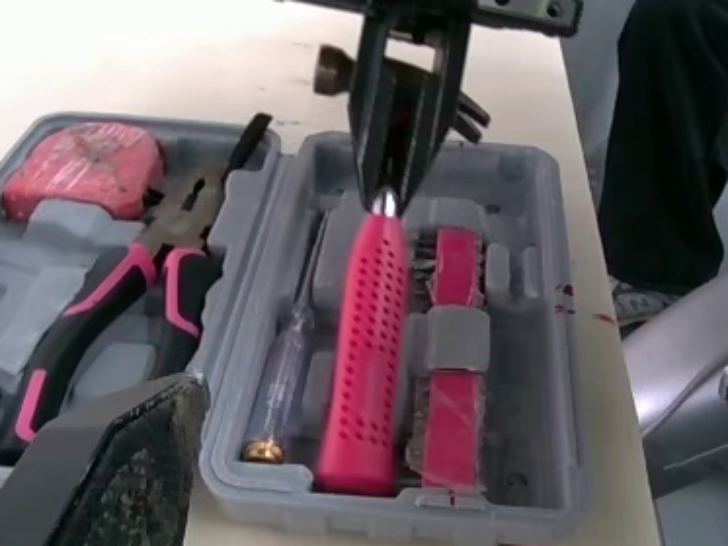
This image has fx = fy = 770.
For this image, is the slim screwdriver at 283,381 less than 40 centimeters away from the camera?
yep

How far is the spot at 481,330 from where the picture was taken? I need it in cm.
roughly 26.7 centimeters

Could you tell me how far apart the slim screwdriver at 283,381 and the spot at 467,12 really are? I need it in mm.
roughly 141 millimeters

